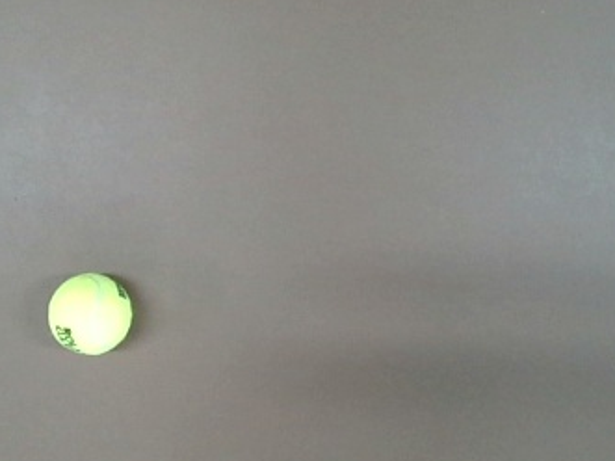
Input: Say whether the spot at pixel <560, 289> is located less than 350 mm from the camera that shot this.
A) No
B) Yes
Output: A) No
Input: How far off is the spot at pixel <91, 194> from whoever took this picture?
A) 325 mm
B) 92 mm
C) 611 mm
D) 173 mm
Output: C) 611 mm
Input: Let me know the depth of the spot at pixel <502, 134>.
A) 245 mm
B) 399 mm
C) 150 mm
D) 650 mm
Output: D) 650 mm
